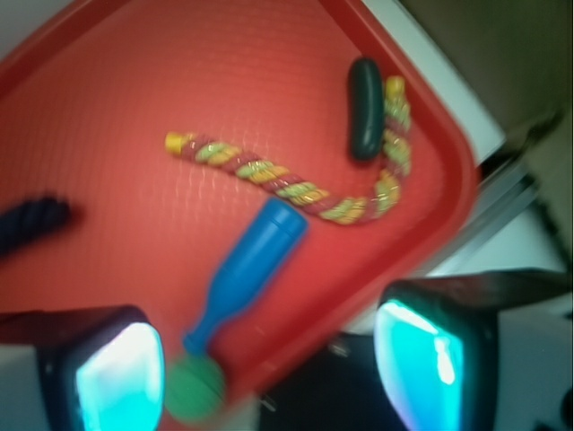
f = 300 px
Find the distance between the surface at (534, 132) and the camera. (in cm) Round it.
Approx. 20 centimeters.

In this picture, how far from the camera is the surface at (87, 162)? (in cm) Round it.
Approx. 21 centimeters.

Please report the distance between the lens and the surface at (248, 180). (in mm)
Approx. 207 millimeters.

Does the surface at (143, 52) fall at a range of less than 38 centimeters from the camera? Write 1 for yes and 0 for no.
1

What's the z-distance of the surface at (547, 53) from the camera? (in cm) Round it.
Approx. 16 centimeters.

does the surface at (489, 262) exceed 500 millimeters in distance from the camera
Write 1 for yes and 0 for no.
0

